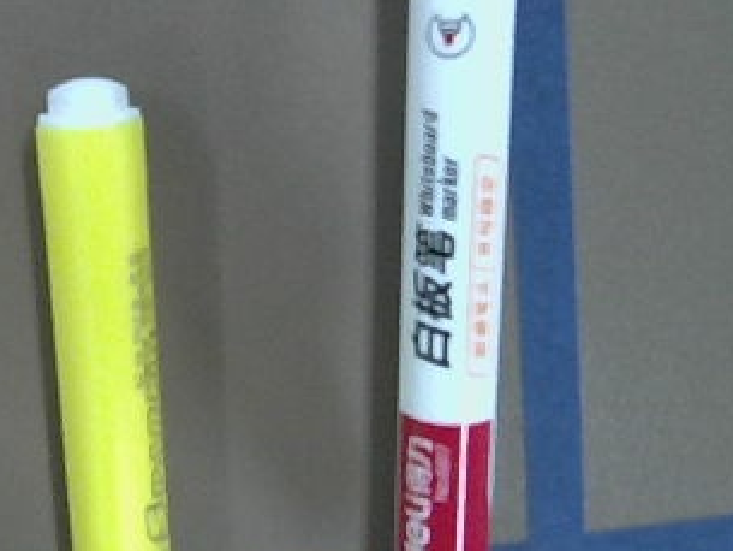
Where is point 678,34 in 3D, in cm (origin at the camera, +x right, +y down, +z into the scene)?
(5.0, -3.9, 18.7)

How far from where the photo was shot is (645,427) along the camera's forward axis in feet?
0.665

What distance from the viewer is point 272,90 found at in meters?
0.175

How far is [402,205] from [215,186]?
3.1 centimetres

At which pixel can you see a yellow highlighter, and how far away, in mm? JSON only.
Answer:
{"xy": [109, 446], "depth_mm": 168}

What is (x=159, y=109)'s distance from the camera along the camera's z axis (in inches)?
6.75

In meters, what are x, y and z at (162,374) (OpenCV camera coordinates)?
(-0.033, 0.016, 0.182)

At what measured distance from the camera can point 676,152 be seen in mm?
192

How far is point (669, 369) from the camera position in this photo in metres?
0.201

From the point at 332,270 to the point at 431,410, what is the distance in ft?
0.090

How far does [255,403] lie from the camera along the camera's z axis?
7.33 inches

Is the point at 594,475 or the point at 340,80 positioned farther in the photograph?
the point at 594,475

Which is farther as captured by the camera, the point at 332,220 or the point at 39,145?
the point at 332,220

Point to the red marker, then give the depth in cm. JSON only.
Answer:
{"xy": [448, 371], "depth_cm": 17.4}

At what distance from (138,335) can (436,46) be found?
0.062 meters

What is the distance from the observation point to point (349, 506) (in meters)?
0.194

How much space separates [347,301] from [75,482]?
0.053 metres

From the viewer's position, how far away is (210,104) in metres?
0.173

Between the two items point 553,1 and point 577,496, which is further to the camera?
point 577,496
